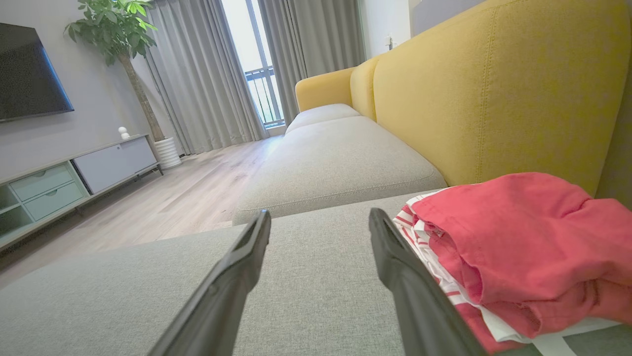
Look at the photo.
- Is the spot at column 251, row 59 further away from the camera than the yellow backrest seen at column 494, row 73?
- yes
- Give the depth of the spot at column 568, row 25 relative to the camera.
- 39.2 centimetres
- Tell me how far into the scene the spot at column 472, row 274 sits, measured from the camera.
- 18.0 centimetres
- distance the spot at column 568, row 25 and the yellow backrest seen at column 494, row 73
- 13.6 centimetres
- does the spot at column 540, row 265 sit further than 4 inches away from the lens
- yes
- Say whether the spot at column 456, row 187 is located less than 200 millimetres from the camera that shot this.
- no
